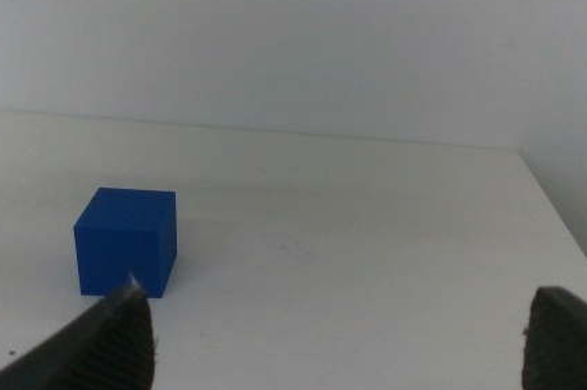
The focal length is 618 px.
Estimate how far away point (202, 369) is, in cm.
34.3
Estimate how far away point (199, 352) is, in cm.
35.4
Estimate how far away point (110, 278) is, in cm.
38.4
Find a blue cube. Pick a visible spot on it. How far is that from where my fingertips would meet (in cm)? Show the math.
Where the fingertips would meet: pixel (339, 331), depth ≈ 11.9 cm
Blue cube: pixel (128, 240), depth ≈ 37.1 cm
Forward = object depth − fingertip depth = 37.1 − 11.9 = 25.2 cm
Right of the fingertips ≈ -11.1 cm
Down from the fingertips ≈ 1.3 cm
Distance = √(forward² + right² + down²) = √(25.2² + (-11.1)² + 1.3²) = 27.6 cm
